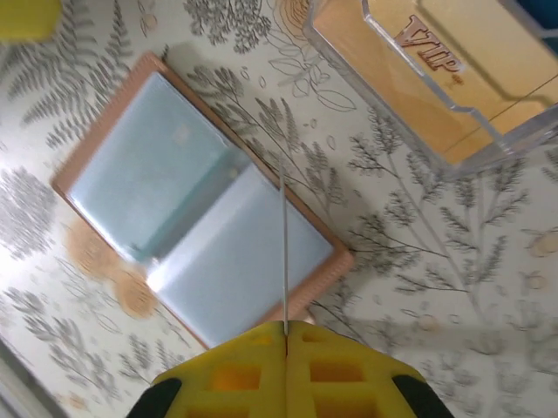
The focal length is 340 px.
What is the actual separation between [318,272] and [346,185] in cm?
4.8

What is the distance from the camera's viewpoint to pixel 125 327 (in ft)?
0.726

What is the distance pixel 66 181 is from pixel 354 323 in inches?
7.62

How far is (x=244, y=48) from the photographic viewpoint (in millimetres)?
177

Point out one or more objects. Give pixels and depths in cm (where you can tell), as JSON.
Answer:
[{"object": "orange card", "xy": [436, 61], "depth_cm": 13.4}, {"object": "clear tray", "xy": [488, 144]}]

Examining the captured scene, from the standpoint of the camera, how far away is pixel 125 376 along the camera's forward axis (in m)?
0.228

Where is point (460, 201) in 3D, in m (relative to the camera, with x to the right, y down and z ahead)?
(0.088, -0.003, 0.166)

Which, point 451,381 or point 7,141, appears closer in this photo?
point 451,381

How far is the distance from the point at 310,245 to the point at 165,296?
0.093m

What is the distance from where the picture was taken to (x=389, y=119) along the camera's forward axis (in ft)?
0.547

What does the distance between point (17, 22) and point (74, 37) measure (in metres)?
0.101

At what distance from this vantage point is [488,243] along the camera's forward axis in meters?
0.166

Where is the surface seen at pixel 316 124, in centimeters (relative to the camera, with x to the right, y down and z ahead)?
(1.8, -4.4, 17.5)

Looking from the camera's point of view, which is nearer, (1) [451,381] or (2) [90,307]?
(1) [451,381]

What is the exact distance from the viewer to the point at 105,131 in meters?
0.194

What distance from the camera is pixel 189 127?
0.588 ft

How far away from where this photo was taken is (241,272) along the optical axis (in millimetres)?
185

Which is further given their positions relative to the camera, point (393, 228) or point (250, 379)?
point (393, 228)
